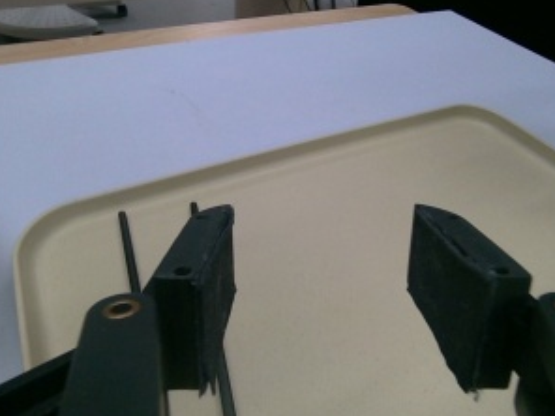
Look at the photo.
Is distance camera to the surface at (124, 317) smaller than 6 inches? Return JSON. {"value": true}
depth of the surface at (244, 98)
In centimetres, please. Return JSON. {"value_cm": 35.7}
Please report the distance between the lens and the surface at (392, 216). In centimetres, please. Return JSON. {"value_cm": 26.4}
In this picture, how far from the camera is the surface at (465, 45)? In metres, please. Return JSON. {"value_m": 0.503}
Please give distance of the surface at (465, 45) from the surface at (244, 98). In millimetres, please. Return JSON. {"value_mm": 319}
